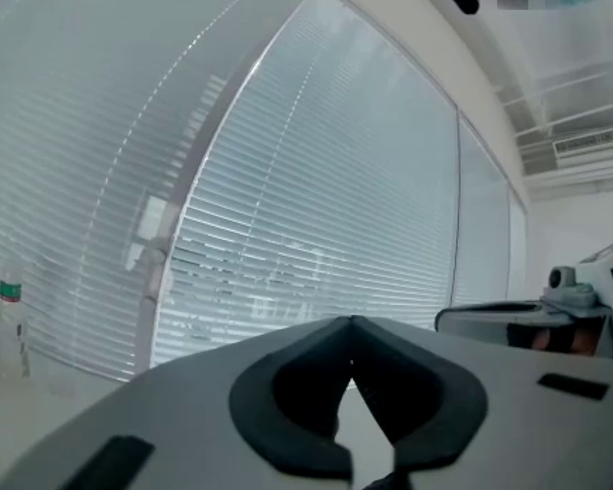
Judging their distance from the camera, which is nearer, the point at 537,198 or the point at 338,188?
the point at 338,188

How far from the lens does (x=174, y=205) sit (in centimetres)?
43.8

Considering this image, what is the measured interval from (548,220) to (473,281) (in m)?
2.734

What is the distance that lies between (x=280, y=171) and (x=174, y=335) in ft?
1.501

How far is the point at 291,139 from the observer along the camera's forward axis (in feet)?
1.816

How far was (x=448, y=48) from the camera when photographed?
3.401 feet

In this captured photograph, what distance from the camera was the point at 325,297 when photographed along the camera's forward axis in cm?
59.8

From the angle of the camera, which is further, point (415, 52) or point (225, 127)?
point (415, 52)

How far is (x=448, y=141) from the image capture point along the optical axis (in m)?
0.927

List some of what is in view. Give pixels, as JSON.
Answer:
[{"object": "bottle", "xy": [9, 321]}]

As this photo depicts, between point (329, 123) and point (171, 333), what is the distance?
69.9cm

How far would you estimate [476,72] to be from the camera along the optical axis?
1.321m

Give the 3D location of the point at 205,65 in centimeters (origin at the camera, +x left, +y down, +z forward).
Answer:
(28.9, -45.1, 43.9)

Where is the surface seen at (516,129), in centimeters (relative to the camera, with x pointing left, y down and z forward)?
(-295.7, -165.7, 185.6)

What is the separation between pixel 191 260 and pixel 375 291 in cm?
53.4

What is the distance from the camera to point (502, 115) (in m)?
1.650

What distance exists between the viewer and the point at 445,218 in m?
0.875

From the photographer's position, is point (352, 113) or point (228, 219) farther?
point (352, 113)
